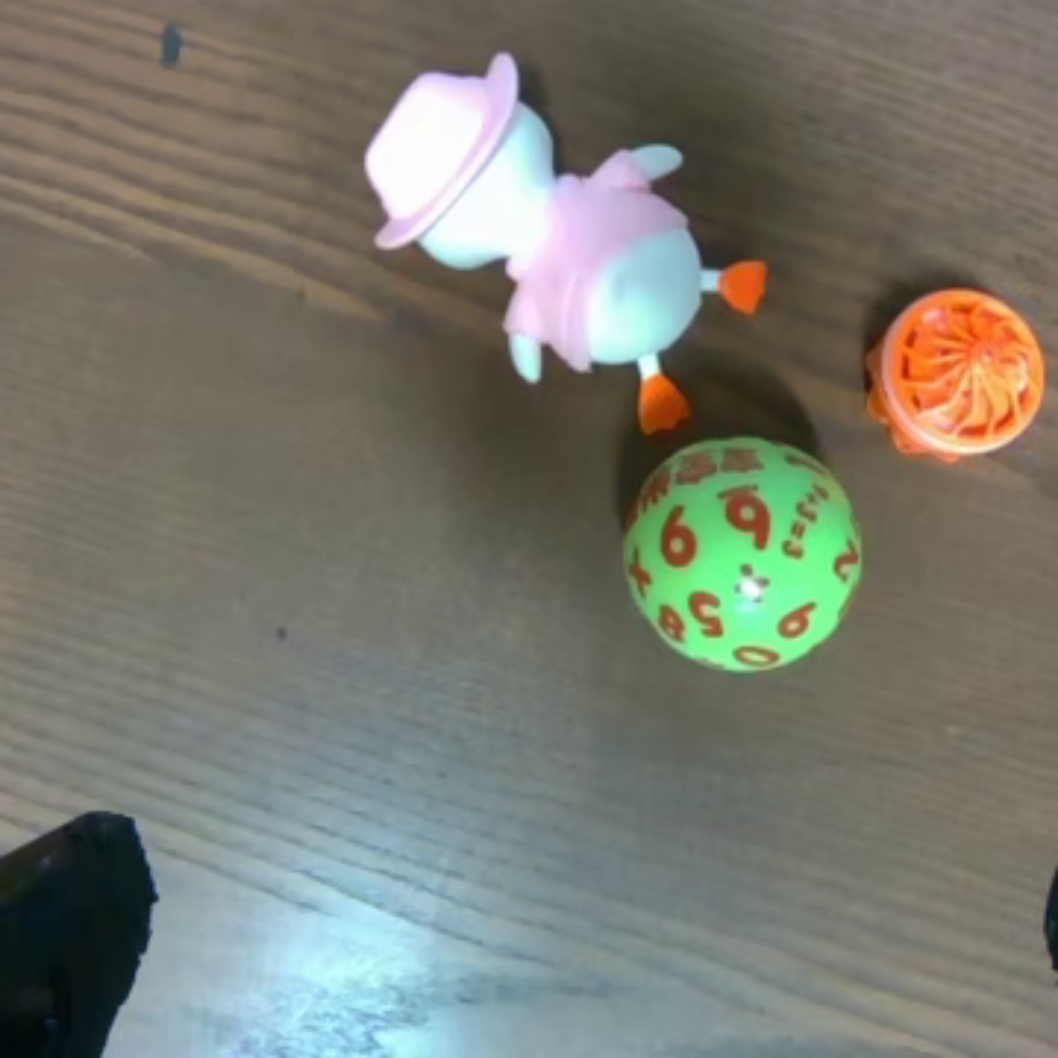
1. How wide is the orange toy at (959, 368) where the fingers would close on it? In inches, please. No need to be exact. Digits only.
2
2. The orange toy at (959, 368) or the green ball, which one's closer?
green ball
3. Width of the green ball greater than 3.6 in? Reply YES or NO.
NO.
